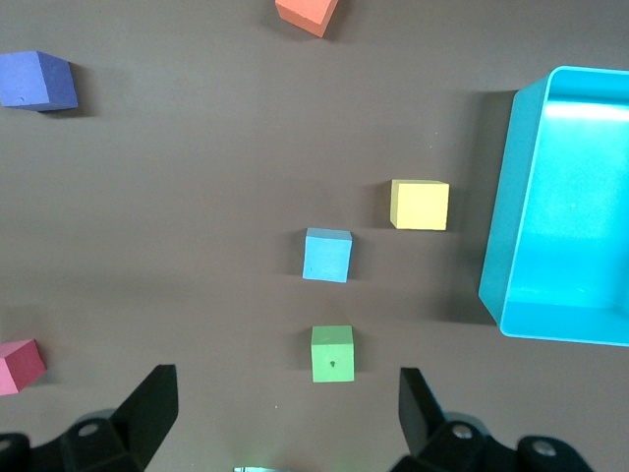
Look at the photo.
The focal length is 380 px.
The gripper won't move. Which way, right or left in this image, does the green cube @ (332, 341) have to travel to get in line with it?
left
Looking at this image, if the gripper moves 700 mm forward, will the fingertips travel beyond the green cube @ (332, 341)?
yes
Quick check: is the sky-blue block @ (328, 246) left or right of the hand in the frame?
right
